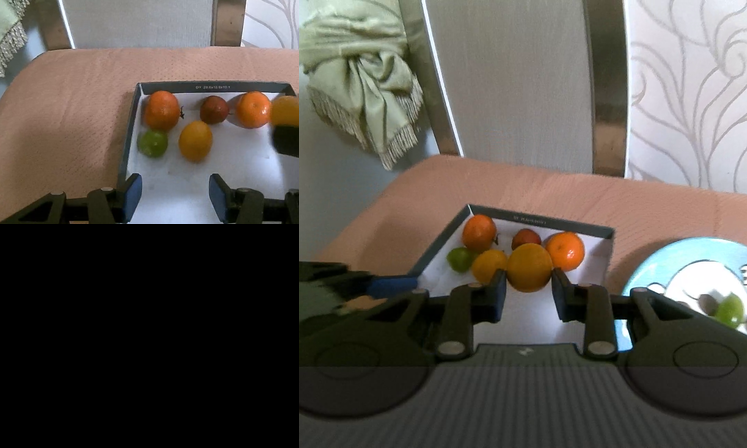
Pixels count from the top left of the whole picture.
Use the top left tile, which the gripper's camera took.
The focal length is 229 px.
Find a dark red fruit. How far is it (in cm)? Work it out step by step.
Position in the image: (213, 108)
Edges: (199, 110), (229, 110)
Size in pixels = 229 - 199 = 30 px
True size ≈ 3.2 cm
Depth = focal length × true size / size in pixels = 229 × 3.2 / 30 = 24.4 cm
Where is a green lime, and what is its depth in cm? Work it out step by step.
Position in the image: (152, 143)
Edges: (137, 140), (167, 147)
Size in pixels = √((167 - 137)² + (147 - 140)²) = 31 px
True size ≈ 2.9 cm
Depth = focal length × true size / size in pixels = 229 × 2.9 / 31 = 21.4 cm
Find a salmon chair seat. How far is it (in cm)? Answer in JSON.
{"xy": [69, 116], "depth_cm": 27.1}
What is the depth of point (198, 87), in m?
0.24
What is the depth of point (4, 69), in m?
0.33
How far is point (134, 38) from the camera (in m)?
0.42
